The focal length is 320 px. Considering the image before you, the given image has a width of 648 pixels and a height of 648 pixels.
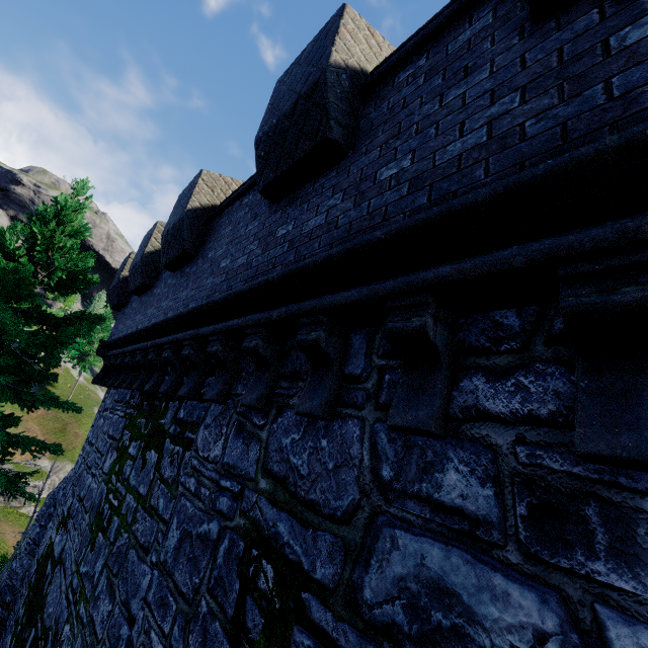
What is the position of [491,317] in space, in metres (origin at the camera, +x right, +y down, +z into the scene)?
(1.08, -0.04, 2.09)

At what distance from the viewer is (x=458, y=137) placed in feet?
7.25

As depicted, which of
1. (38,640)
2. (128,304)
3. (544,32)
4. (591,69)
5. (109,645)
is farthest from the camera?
(128,304)

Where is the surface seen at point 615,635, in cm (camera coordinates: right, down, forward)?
(113, 121, 126)

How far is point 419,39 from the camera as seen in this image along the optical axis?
294 centimetres

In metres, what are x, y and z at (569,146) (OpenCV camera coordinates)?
(1.22, -0.88, 1.61)

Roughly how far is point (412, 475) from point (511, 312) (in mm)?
1203

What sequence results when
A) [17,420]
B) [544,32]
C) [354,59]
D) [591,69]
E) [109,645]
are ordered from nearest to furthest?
[591,69]
[544,32]
[354,59]
[109,645]
[17,420]

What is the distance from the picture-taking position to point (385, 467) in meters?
2.24

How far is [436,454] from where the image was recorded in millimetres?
2016

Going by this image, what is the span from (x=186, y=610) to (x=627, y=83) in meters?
5.14

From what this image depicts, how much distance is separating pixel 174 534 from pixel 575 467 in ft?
14.1

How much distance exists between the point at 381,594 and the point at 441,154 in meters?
2.87

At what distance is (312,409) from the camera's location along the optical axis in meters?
2.69

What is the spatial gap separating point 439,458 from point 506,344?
803mm

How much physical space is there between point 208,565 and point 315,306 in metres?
2.83

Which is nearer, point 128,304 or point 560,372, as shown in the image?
point 560,372

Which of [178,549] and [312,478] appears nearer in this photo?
[312,478]

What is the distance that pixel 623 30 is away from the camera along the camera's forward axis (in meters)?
1.63

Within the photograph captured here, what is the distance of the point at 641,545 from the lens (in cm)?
129

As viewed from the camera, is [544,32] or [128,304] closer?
[544,32]

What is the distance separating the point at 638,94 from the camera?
1.46 metres

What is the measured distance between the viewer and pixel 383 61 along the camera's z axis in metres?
3.53
